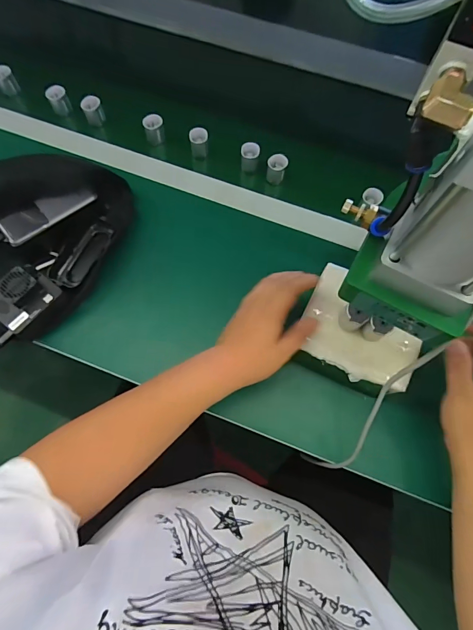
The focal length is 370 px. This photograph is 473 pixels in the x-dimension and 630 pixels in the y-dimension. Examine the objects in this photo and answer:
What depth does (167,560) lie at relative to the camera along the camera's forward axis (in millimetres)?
255

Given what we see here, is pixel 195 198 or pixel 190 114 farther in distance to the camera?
pixel 190 114

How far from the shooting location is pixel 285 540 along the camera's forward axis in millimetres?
331

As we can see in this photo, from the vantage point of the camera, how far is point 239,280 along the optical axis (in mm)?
600

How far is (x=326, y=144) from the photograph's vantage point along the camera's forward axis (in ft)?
2.490

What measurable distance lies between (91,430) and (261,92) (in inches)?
28.12

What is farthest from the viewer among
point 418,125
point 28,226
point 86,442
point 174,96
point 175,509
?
point 174,96

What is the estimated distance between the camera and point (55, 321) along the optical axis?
1.595 ft

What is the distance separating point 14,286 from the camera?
0.469 metres

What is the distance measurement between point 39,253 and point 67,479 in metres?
0.326

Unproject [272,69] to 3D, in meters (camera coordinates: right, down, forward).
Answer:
(0.072, -0.493, 0.740)

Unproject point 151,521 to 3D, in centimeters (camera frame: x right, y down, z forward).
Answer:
(-6.8, 16.4, 29.4)

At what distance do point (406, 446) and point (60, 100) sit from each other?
75.2 centimetres

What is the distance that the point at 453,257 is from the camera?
0.250 metres

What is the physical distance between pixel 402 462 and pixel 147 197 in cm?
50.4

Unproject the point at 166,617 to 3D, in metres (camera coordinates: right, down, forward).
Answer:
(-0.040, 0.174, 0.212)

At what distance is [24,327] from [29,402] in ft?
3.622

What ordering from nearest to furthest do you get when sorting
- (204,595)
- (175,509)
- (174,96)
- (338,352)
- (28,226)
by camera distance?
(204,595) → (175,509) → (338,352) → (28,226) → (174,96)

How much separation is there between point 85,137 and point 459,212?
0.625 metres

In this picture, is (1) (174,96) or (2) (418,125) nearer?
(2) (418,125)

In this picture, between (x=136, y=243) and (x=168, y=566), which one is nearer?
(x=168, y=566)

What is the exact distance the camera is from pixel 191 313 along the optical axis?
0.584 meters

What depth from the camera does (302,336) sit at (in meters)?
0.418
